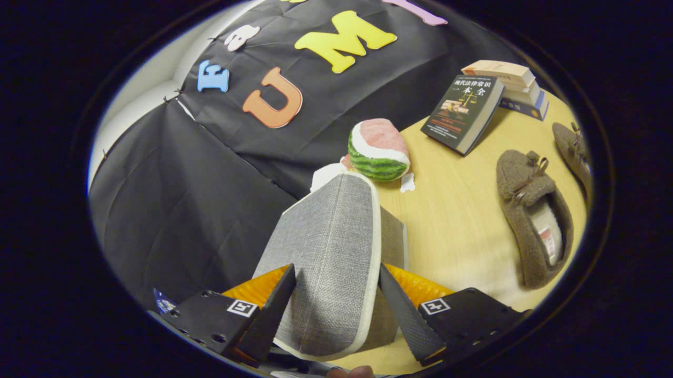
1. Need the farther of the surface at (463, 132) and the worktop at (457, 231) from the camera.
the surface at (463, 132)
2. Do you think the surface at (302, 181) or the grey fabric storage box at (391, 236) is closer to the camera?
the grey fabric storage box at (391, 236)
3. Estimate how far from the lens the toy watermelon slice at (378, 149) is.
38.7 cm
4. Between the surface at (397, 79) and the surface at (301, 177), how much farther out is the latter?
46.9 cm
